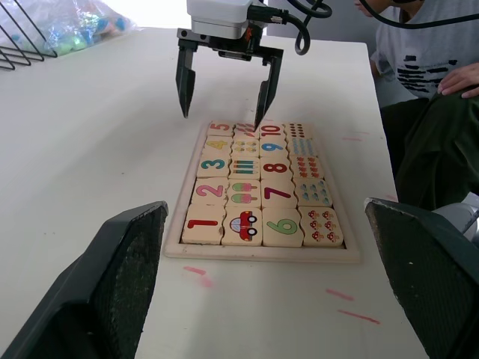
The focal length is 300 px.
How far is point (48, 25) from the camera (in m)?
0.563
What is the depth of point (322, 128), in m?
0.350
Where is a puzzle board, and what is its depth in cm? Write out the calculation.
Pixel: (260, 198)
Edge pixels: (181, 188), (339, 193)
Size in pixels = sqrt((339 - 181)**2 + (193 - 188)**2) = 158 px
Actual size ~ 13.2 cm
Depth = focal length * actual size / size in pixels = 300 * 13.2 / 158 = 25.1 cm
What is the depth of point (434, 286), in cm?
6.7
